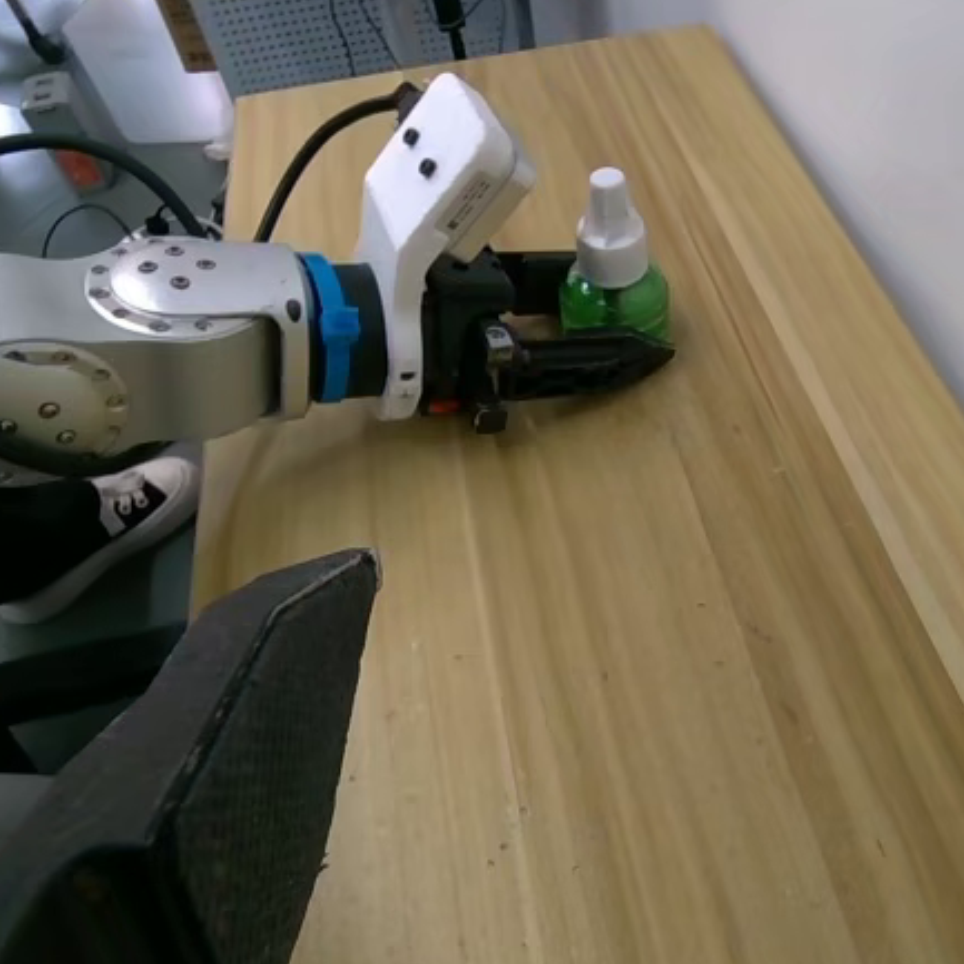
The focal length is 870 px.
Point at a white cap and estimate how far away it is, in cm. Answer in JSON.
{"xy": [615, 259], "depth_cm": 33.8}
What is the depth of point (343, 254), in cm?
42.8
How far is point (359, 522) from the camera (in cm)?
33.2
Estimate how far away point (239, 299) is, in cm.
28.6
